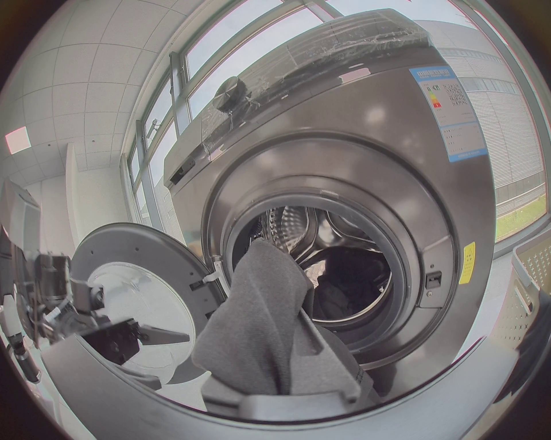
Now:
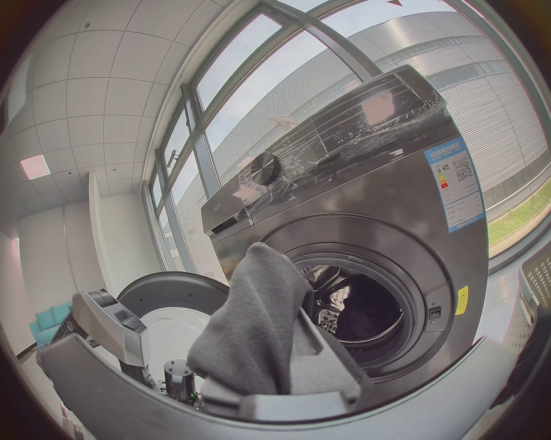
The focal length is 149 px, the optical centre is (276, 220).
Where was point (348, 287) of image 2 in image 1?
[323, 262]
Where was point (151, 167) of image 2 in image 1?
[131, 139]
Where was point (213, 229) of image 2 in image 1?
[171, 179]
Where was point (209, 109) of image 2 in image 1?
[195, 77]
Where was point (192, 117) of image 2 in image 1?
[178, 86]
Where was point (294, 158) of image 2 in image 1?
[261, 78]
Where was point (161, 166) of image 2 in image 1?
[141, 138]
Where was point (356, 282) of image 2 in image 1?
[331, 255]
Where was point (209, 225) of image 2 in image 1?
[169, 173]
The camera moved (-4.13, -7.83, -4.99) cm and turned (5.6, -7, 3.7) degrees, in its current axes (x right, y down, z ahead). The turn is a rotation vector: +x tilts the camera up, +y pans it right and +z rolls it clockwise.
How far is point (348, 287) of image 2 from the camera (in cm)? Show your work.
In image 1: (323, 262)
Lens distortion: too large to triangulate
Depth ≈ 50.5 cm
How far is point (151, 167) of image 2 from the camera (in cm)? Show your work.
In image 1: (131, 139)
Lens distortion: too large to triangulate
Depth ≈ 269.9 cm
